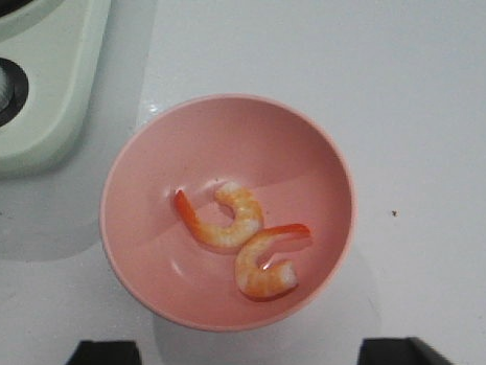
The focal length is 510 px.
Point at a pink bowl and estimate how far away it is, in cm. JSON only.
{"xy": [210, 141], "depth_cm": 30.9}
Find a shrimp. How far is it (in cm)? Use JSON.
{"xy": [270, 281], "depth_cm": 29.2}
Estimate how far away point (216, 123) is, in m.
0.301
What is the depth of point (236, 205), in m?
0.318
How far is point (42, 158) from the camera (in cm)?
30.1
